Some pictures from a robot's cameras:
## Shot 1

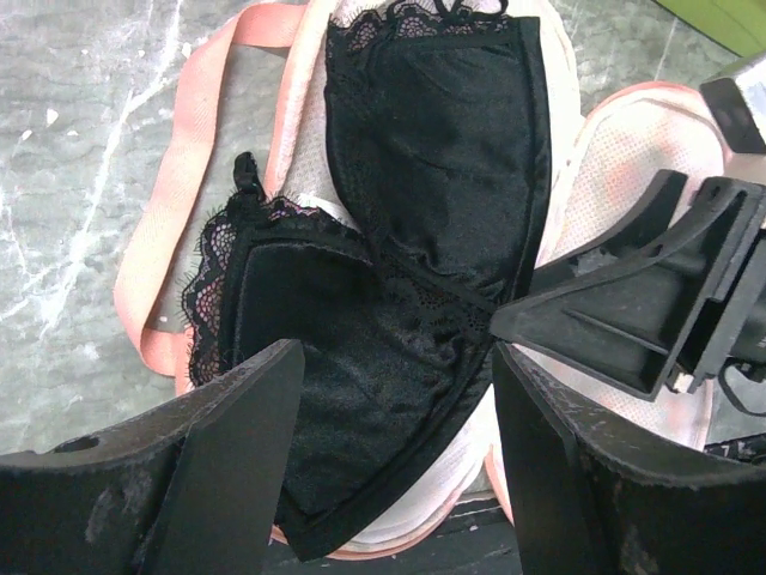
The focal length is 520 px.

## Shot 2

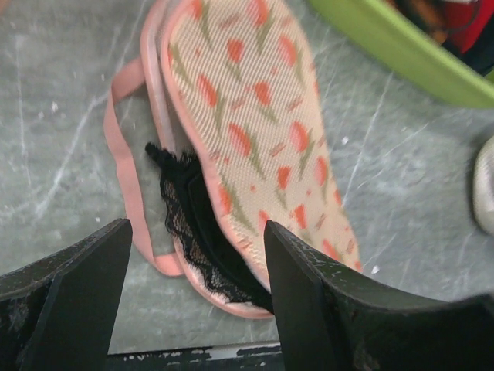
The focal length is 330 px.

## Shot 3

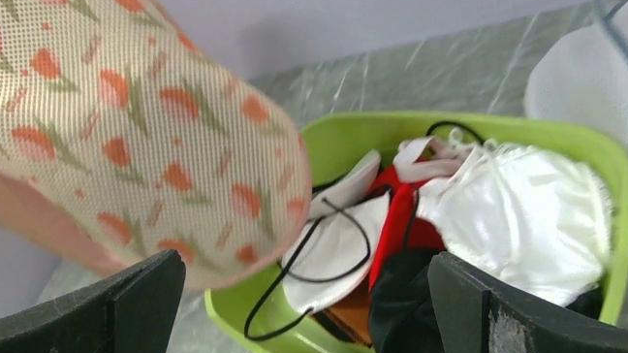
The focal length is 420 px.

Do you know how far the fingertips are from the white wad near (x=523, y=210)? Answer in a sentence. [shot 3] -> The white wad near (x=523, y=210) sits 264 millimetres from the gripper's fingertips.
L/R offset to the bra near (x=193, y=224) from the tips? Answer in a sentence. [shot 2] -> The off-center distance of the bra near (x=193, y=224) from the gripper centerline is 8 millimetres to the left.
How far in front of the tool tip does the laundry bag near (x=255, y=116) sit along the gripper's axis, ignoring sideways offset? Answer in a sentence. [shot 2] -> The approach-axis offset between the TCP and the laundry bag near (x=255, y=116) is 155 millimetres.
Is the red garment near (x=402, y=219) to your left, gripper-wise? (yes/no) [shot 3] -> No
